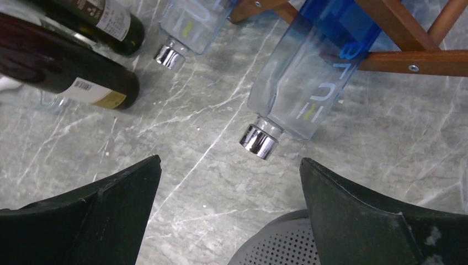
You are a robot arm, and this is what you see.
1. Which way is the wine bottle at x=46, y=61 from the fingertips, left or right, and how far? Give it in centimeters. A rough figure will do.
22 cm left, more or less.
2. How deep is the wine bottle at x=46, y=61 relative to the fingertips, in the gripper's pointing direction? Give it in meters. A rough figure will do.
0.15 m more.
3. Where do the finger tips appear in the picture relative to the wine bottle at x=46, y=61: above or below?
In the picture, the finger tips are below the wine bottle at x=46, y=61.
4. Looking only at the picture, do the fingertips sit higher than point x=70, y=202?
Yes.
